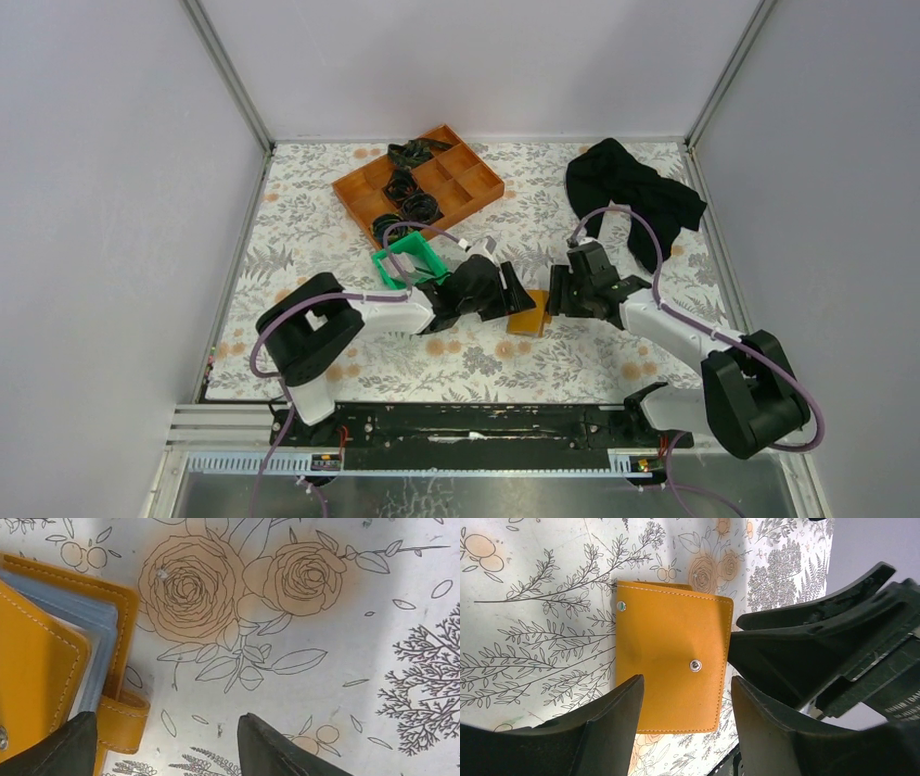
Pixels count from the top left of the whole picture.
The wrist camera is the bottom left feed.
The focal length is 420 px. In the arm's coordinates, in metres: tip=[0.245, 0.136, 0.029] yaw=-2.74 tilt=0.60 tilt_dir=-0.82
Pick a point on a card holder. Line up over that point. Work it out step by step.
Card holder: at (10, 680)
Spot straight below the gripper: (181, 696)
Error right in the picture ≈ -0.052 m
Error up in the picture ≈ 0.017 m
Picture right, in the arm's axes = (cos(yaw), sin(yaw)) = (cos(-2.74), sin(-2.74)) = (-0.920, -0.391)
Picture up, in the arm's axes = (-sin(yaw), cos(yaw)) = (0.391, -0.920)
Move = error right × picture right + error up × picture up = -0.052 × (-0.920, -0.391) + 0.017 × (0.391, -0.920) = (0.054, 0.005) m
New position = tip + move = (0.245, 0.136) + (0.054, 0.005) = (0.299, 0.141) m
Distance to move = √(0.054² + 0.005²) = 0.054 m
Lined up before the move (within 0.02 m)? 0.054 ≥ 0.02, so no
